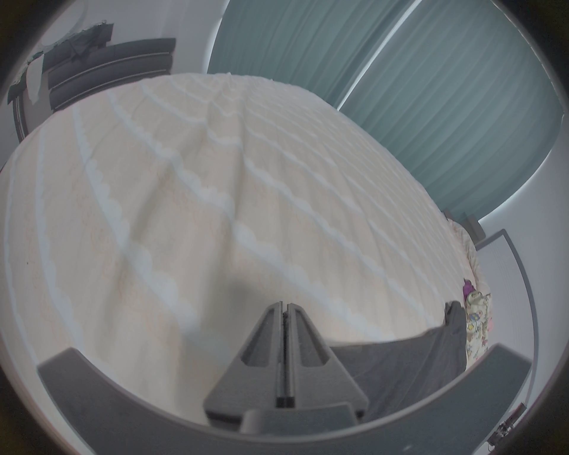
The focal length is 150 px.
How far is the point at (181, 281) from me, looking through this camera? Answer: Roughly 9.0 cm.
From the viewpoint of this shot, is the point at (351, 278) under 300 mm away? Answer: Yes
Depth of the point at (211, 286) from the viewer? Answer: That's 9.7 cm.
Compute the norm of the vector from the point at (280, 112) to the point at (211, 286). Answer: Close to 41.6 cm.
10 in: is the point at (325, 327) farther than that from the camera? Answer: No
